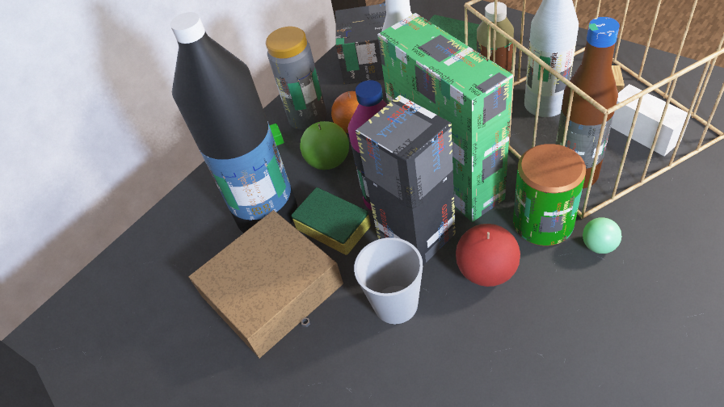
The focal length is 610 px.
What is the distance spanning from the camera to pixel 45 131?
95.5 centimetres

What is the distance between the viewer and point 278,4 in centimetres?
124.4

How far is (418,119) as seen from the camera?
0.633 m

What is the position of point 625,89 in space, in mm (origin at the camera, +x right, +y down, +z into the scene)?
(358, -156, 826)

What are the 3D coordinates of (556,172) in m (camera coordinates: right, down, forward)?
(0.216, -0.035, 0.674)

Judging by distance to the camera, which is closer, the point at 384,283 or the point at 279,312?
the point at 279,312

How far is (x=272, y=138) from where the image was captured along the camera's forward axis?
737mm

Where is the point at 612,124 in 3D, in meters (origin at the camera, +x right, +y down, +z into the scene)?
(0.350, -0.110, 0.846)

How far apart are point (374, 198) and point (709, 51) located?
2.017m

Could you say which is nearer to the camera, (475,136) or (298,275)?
(475,136)

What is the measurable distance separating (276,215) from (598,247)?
0.391 m

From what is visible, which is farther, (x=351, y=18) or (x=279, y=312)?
(x=351, y=18)

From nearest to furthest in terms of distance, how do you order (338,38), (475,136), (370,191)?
(475,136) < (370,191) < (338,38)

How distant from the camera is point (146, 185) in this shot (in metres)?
1.164

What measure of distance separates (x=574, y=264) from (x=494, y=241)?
0.118m

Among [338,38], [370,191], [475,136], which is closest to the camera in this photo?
[475,136]

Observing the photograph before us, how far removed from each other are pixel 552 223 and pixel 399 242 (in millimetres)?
182

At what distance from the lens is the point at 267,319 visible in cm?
67.9

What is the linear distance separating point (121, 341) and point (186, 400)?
4.96 inches

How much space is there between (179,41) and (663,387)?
604 millimetres

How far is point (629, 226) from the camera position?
0.746 meters

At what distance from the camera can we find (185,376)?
70.3 cm

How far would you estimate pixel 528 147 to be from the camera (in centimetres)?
85.0
